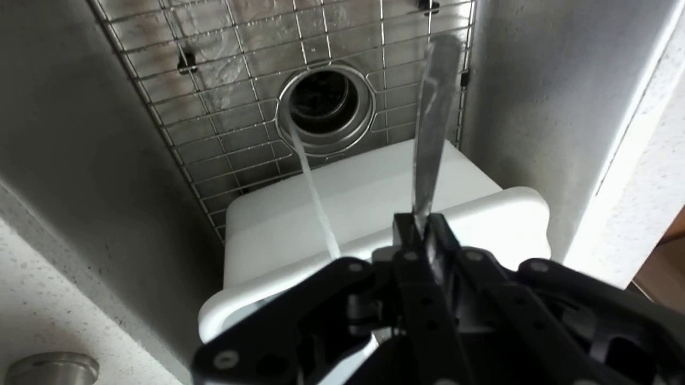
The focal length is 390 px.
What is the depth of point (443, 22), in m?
0.43
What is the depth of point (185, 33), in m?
0.37
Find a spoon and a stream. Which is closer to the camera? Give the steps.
Spoon: pixel (435, 118), depth ≈ 14.1 cm
Stream: pixel (316, 197), depth ≈ 43.3 cm
Compare the depths: 14.1 < 43.3
Closer: spoon
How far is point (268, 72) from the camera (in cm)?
41.3
